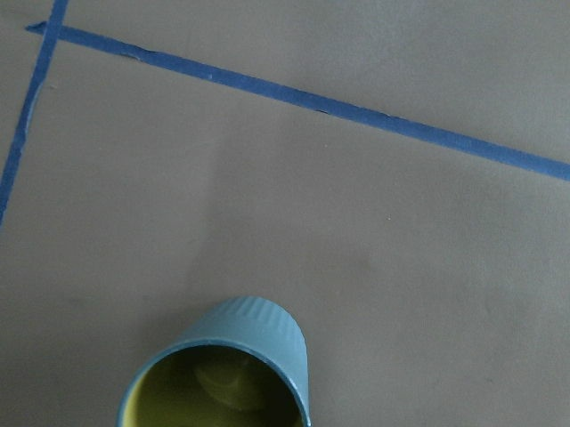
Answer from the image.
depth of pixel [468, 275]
Its depth is about 0.260 metres.
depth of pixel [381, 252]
Its depth is about 0.263 metres.
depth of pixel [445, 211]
Its depth is about 0.260 metres.
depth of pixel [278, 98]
Its depth is about 0.265 metres.
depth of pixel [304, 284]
Its depth is about 0.266 metres.
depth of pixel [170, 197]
Its depth is about 0.271 metres.
